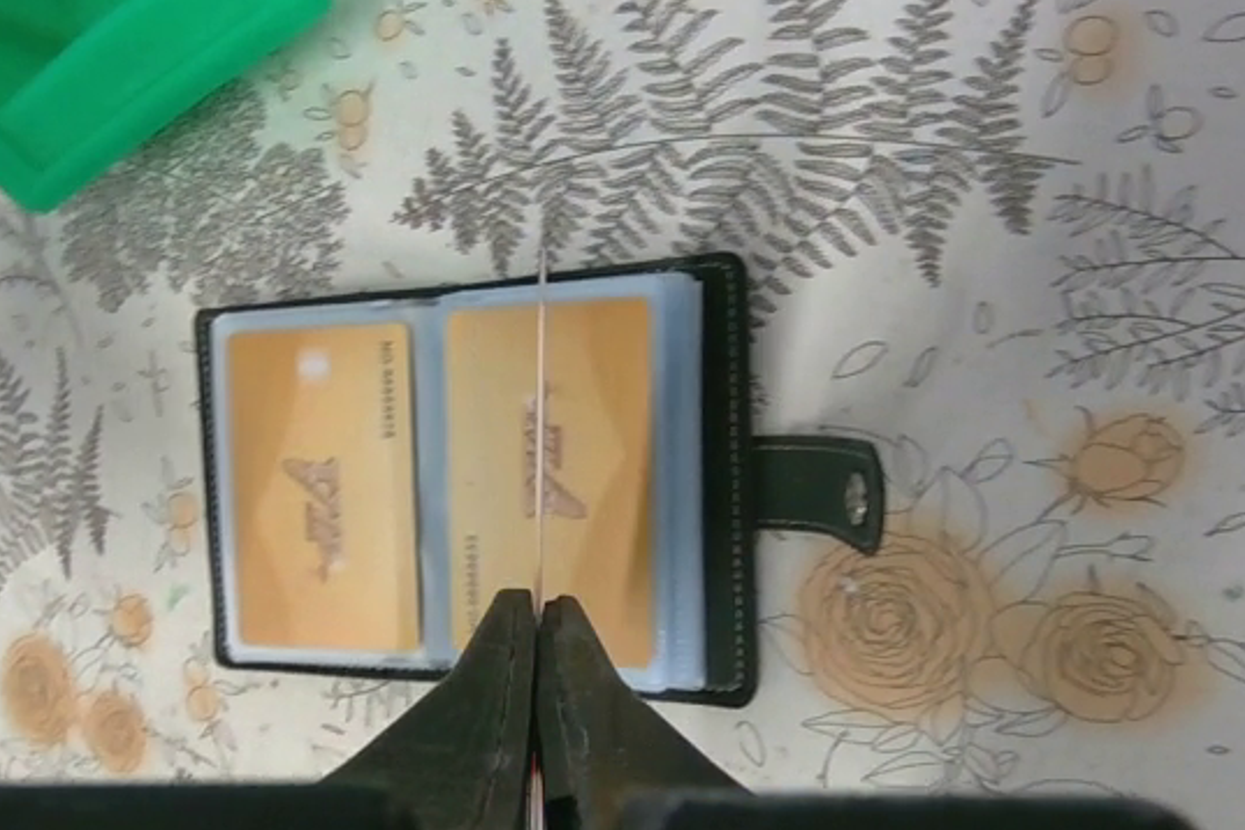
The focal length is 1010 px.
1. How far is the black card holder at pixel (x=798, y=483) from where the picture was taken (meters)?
0.225
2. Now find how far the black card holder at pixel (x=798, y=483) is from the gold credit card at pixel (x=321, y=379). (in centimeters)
12.6
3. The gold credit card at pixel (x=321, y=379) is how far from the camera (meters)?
0.265
